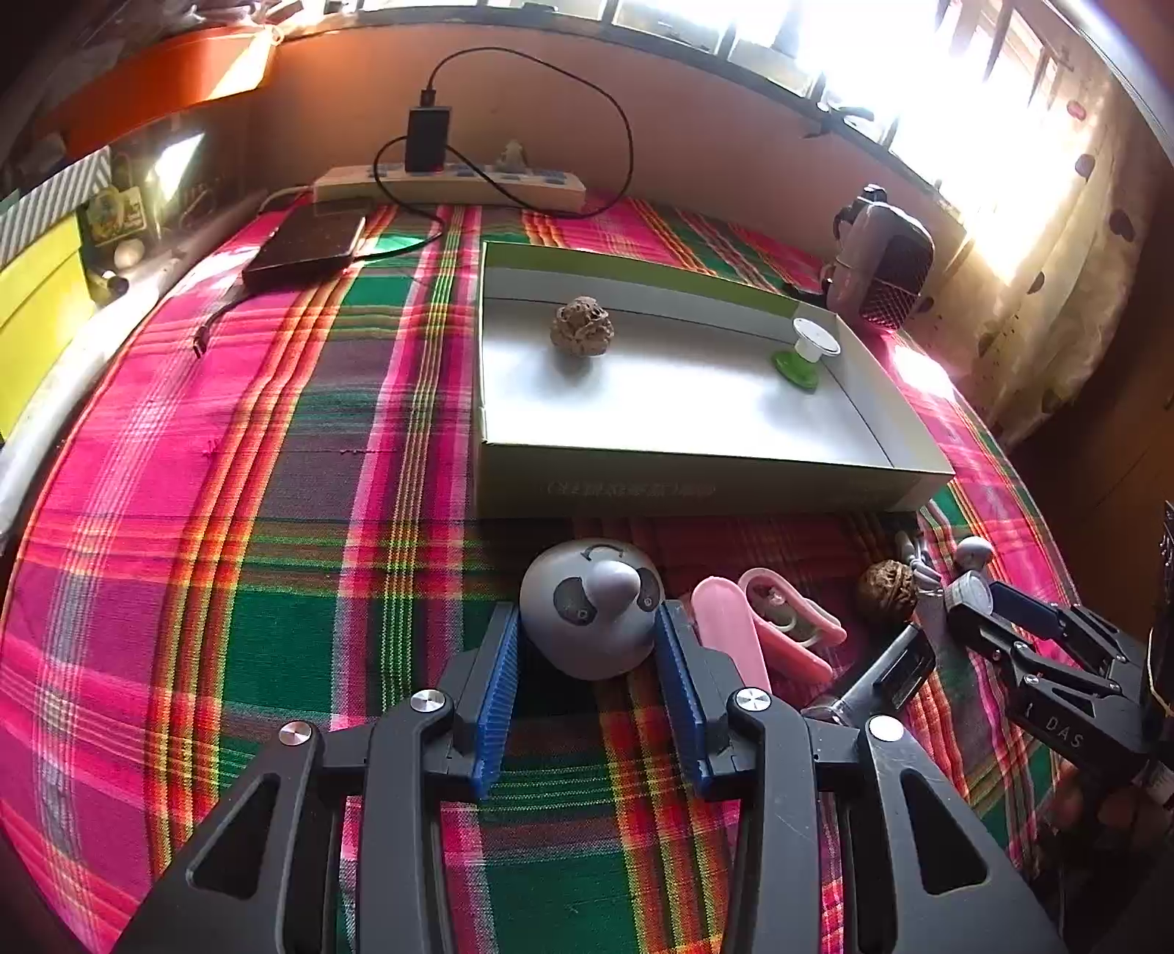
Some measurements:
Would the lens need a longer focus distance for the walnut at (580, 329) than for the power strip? no
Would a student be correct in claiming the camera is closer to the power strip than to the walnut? no
